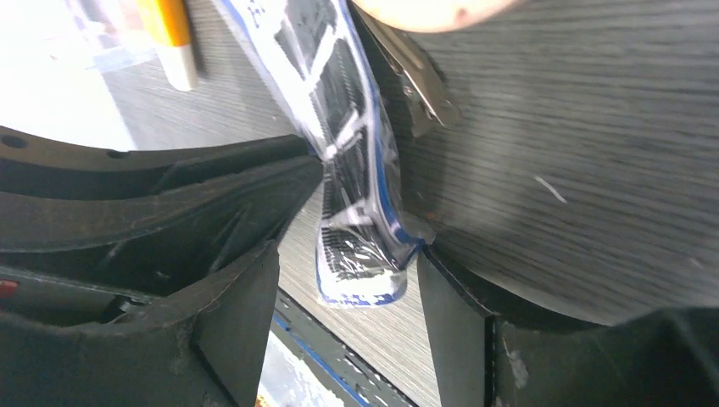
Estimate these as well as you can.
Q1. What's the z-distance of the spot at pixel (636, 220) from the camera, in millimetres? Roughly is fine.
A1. 85 mm

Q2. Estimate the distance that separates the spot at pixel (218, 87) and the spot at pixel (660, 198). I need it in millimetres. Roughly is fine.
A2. 232 mm

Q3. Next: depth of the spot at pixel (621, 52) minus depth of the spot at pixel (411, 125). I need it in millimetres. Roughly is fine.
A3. -52 mm

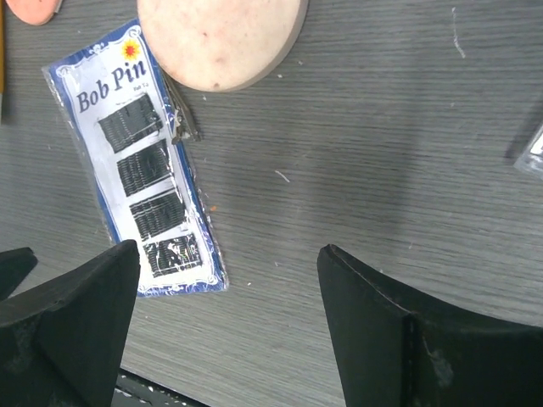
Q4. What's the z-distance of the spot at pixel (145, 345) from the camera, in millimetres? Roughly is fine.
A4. 269 mm

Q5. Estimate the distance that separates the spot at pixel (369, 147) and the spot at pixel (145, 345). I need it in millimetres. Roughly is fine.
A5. 215 mm

